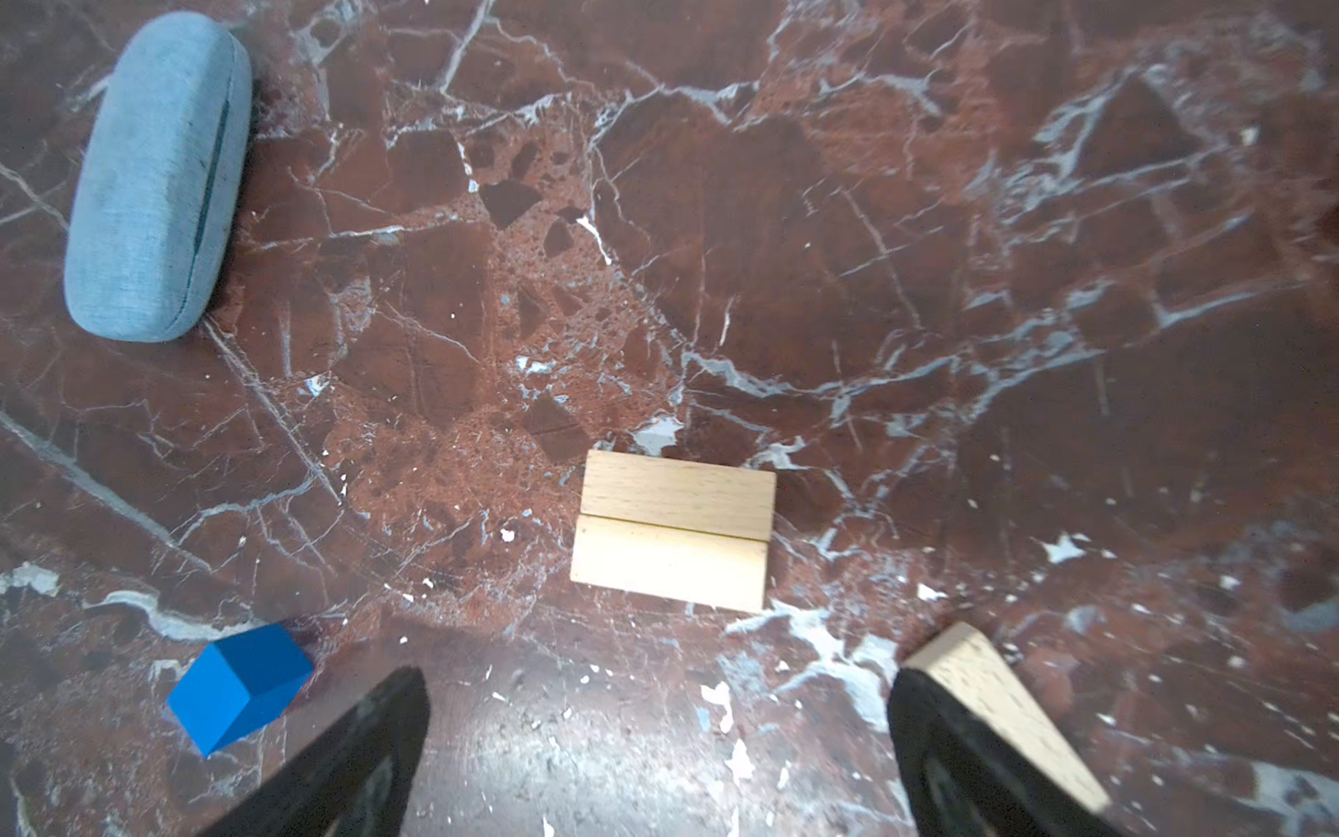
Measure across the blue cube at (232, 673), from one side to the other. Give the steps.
True size ≈ 4.0 cm
Opposite edges: (211, 643), (267, 723)
Apparent size = √((267 − 211)² + (723 − 643)²) = 98 px
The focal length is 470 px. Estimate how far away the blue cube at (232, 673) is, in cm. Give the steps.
Distance = focal length × true size ÷ apparent size = 470 × 4.0 ÷ 98 = 19.2 cm
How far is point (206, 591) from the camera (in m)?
0.23
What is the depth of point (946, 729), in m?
0.08
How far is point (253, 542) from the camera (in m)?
0.23
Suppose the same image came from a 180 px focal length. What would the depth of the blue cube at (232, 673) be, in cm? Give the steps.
Distance = focal length × true size ÷ apparent size = 180 × 4.0 ÷ 98 = 7.3 cm
